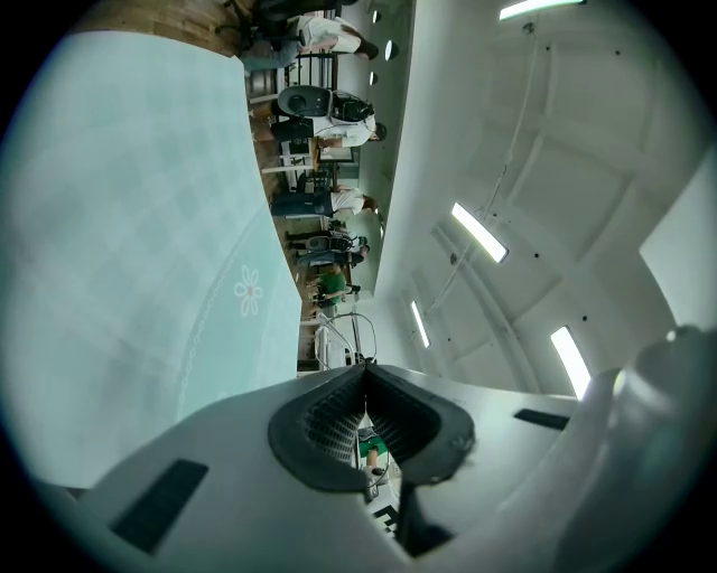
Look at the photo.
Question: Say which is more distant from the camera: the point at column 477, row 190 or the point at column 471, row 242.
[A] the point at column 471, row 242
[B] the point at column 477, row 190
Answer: B

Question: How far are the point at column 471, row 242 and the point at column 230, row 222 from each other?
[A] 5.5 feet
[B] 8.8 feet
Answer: B

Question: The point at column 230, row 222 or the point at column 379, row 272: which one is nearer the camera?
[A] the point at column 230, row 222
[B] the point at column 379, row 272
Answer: A

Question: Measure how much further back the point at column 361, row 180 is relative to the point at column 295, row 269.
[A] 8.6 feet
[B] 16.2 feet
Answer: A

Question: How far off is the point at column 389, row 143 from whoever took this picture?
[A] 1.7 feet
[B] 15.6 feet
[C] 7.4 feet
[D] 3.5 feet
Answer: B

